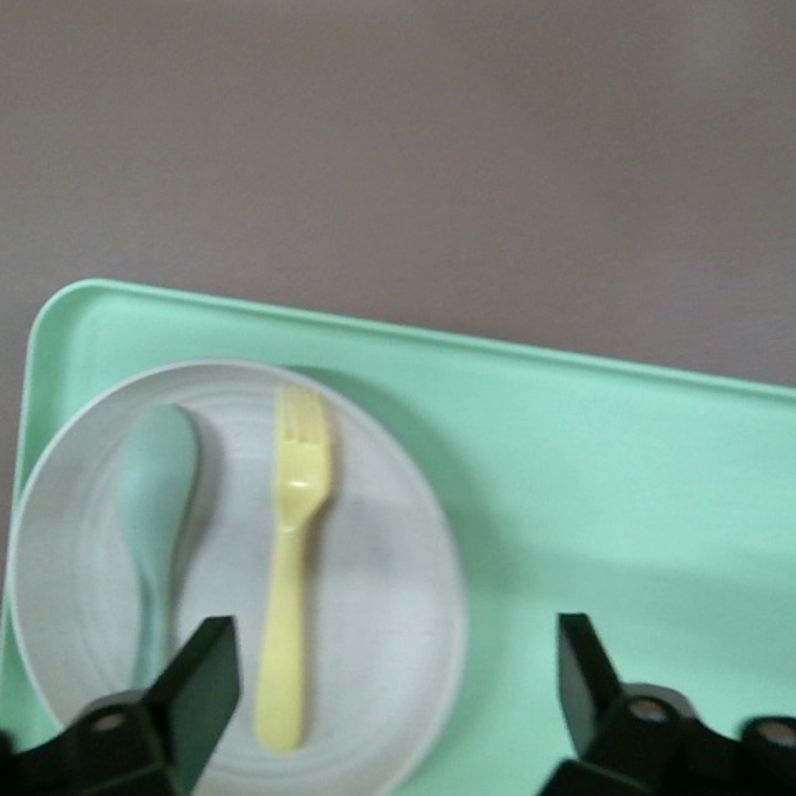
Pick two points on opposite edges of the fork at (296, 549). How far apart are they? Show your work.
Physical span ≈ 15.9 cm
Opposite edges: (281, 752), (308, 388)
Apparent span = √((308 - 281)² + (752 - 388)²) = 365 px
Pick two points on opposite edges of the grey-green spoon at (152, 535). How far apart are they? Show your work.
Physical span ≈ 12.5 cm
Opposite edges: (141, 686), (162, 406)
Apparent span = √((162 - 141)² + (686 - 406)²) = 281 px
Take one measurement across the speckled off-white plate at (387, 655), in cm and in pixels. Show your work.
Physical span ≈ 18.8 cm
Opposite edges: (10, 577), (460, 577)
Apparent span = 460 - 10 = 450 px
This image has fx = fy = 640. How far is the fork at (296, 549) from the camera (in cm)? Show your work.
Depth = focal length × physical span / apparent span = 640 × 15.9 / 365 = 27.9 cm
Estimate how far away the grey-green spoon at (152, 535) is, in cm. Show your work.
Depth = focal length × physical span / apparent span = 640 × 12.5 / 281 = 28.5 cm
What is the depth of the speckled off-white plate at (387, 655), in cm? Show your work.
Depth = focal length × physical span / apparent span = 640 × 18.8 / 450 = 26.7 cm
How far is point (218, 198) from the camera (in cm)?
27.5
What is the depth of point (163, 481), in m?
0.26
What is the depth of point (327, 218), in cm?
26.8
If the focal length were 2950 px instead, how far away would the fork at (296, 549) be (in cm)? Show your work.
Depth = focal length × physical span / apparent span = 2950 × 15.9 / 365 = 128.5 cm
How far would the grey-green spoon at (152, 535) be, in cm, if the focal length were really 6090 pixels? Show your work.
Depth = focal length × physical span / apparent span = 6090 × 12.5 / 281 = 270.9 cm
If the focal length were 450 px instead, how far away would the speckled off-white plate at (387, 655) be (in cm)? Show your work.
Depth = focal length × physical span / apparent span = 450 × 18.8 / 450 = 18.8 cm
